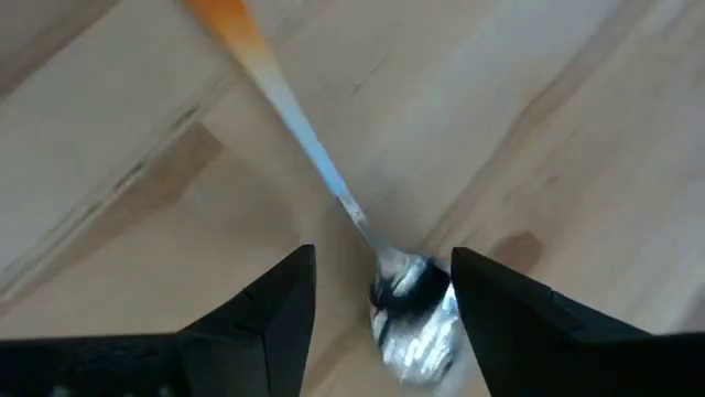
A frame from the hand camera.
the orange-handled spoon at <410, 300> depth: 5 inches.
